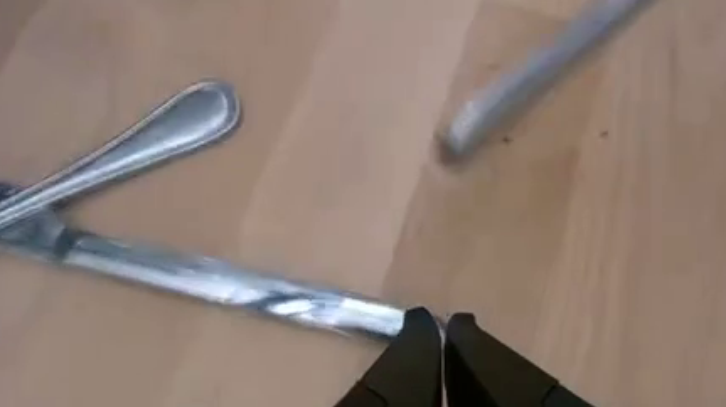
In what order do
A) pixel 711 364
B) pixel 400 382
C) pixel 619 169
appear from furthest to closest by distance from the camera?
pixel 619 169, pixel 711 364, pixel 400 382

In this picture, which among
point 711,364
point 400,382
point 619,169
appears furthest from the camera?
point 619,169

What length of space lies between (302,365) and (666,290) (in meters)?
0.109

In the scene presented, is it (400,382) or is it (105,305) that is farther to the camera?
(105,305)

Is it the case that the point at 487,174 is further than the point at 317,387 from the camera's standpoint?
Yes

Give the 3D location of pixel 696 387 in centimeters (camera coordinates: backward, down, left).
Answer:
(-14.5, 5.2, -9.5)

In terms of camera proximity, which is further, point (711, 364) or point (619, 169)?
point (619, 169)

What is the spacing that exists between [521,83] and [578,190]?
42mm

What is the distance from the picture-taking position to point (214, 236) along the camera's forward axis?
0.538 ft

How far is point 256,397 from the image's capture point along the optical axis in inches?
5.78

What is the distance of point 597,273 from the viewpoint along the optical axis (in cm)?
15.8

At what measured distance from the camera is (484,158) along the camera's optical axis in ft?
0.565

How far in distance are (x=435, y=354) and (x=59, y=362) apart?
117 millimetres

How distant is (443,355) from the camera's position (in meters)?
0.093

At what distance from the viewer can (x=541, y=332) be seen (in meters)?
0.152

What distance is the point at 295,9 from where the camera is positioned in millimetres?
194

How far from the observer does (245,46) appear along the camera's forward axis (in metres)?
0.189

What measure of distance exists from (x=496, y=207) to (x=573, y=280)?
0.104ft

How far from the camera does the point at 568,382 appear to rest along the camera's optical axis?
0.481 feet

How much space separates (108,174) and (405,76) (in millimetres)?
97

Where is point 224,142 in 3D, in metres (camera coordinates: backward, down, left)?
(-0.176, -0.019, 0.043)

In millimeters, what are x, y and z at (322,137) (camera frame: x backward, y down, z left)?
(-176, -21, 12)
